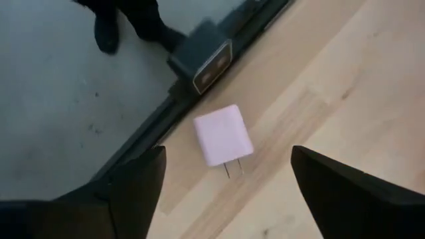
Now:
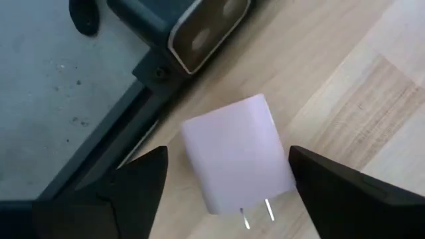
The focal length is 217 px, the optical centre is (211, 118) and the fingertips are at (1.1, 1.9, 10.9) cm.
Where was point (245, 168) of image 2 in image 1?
[227, 141]
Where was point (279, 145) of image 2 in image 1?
[245, 131]
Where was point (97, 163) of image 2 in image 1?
[142, 143]
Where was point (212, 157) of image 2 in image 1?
[210, 136]
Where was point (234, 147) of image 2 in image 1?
[221, 132]
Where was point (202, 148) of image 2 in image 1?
[205, 131]
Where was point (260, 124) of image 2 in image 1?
[235, 120]
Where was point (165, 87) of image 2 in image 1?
[186, 100]
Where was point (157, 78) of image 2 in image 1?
[183, 95]
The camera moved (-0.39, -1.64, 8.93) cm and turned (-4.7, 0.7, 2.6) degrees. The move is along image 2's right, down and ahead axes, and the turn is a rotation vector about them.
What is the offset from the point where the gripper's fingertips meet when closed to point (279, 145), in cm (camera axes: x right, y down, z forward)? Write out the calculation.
Match in image 1: (245, 131)
Lens distortion: small
With the camera's turn undone = (245, 131) rotated by (4.7, -0.7, -2.6) degrees = (242, 112)
Parallax in x = 242 - 279 = -37 px
Pixels from centre = 242 - 211 = 31 px
Depth = (focal length * move right - pixels from centre * move ahead) / parallax = (217 * (-0.39) - 31 * 8.93) / (-37) = (-84.63 - 276.83) / (-37) = -361.46 / (-37) = 9.8 cm
Right of the camera = (x - centre x) * depth / focal length = (279 - 211) * 9.8 / 217 = 3.1 cm
Down from the camera = (y - centre y) * depth / focal length = (145 - 118) * 9.8 / 217 = 1.2 cm
Offset = (right, down, depth) - fingertips = (3.1, 1.2, 9.8) - (1.1, 1.9, 10.9) = (2.0, -0.7, -1.1) cm
Would the fingertips close on that exact spot? maybe
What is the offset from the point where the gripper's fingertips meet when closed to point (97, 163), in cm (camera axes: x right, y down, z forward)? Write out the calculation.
Match in image 1: (142, 143)
Lens distortion: small
With the camera's turn undone = (142, 143) rotated by (4.7, -0.7, -2.6) degrees = (140, 128)
Parallax in x = 140 - 97 = 43 px
Pixels from centre = 140 - 211 = -71 px
Depth = (focal length * move right - pixels from centre * move ahead) / parallax = (217 * (-0.39) - (-71) * 8.93) / 43 = (-84.63 - (-634.03)) / 43 = 549.4 / 43 = 12.8 cm
Right of the camera = (x - centre x) * depth / focal length = (97 - 211) * 12.8 / 217 = -6.7 cm
Down from the camera = (y - centre y) * depth / focal length = (163 - 118) * 12.8 / 217 = 2.7 cm
Offset = (right, down, depth) - fingertips = (-6.7, 2.7, 12.8) - (1.1, 1.9, 10.9) = (-7.8, 0.8, 1.9) cm
Would the fingertips close on that exact spot? no
